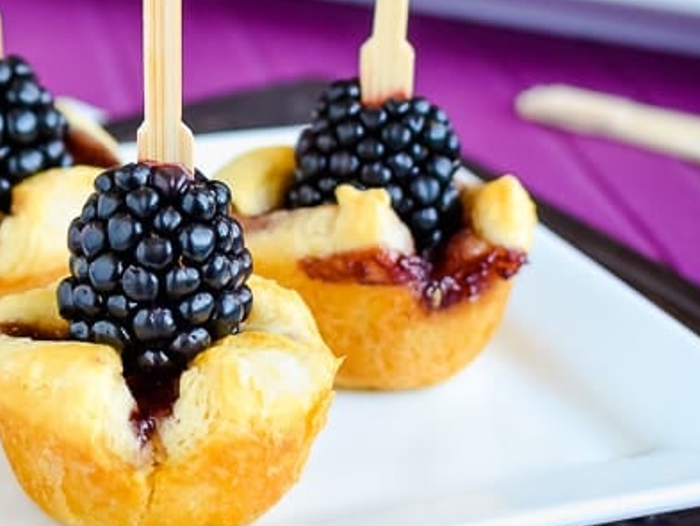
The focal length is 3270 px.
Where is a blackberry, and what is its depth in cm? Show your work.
Location: (155, 268)
Edge pixels: (148, 377), (162, 166)
Size in pixels = √((162 − 148)² + (377 − 166)²) = 211 px
Actual size ≈ 2.9 cm
Depth = focal length × actual size ÷ size in pixels = 3270 × 2.9 ÷ 211 = 44.9 cm
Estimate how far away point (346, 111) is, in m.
0.495
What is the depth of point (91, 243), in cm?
44.9
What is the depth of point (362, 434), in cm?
47.9
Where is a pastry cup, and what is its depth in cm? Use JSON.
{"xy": [155, 450], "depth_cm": 44.3}
